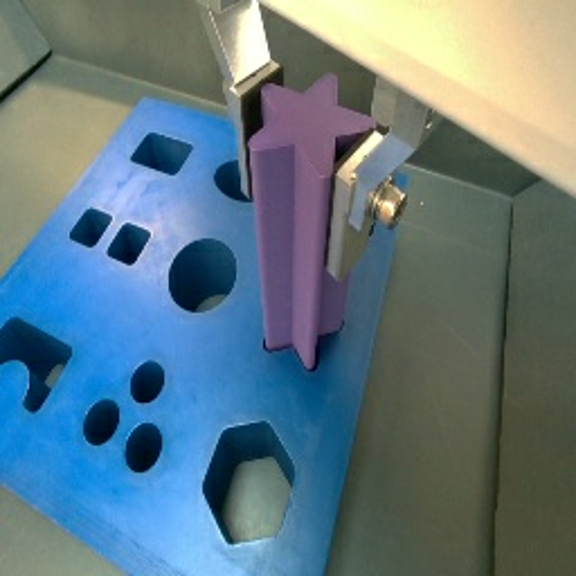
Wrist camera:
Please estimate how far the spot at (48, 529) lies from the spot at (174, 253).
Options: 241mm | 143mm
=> 143mm
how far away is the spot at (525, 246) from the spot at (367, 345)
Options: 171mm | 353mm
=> 171mm
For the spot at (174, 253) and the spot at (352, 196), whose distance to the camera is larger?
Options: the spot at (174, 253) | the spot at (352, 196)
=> the spot at (174, 253)
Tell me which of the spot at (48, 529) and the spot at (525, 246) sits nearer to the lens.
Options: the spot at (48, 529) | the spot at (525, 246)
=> the spot at (48, 529)
